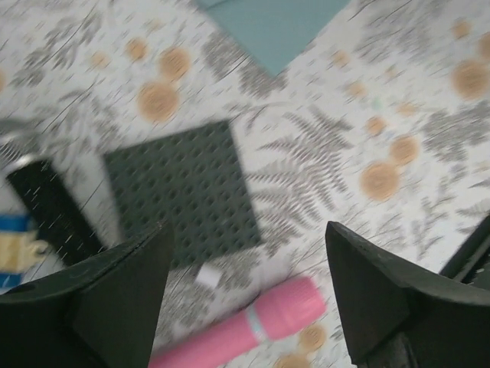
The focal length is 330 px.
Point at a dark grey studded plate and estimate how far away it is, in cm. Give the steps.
Position in the image: (174, 174)
Edges: (164, 138), (199, 263)
Size in the image = √((199 - 164)² + (263 - 138)²) = 130 px
Actual size ≈ 12.4 cm
Distance = focal length × actual size / size in the image = 330 × 12.4 / 130 = 31.5 cm
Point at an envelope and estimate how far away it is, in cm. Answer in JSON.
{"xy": [273, 26], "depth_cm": 32.9}
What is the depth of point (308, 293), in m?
0.296
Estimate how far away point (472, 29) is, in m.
0.345
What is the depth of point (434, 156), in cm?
34.4
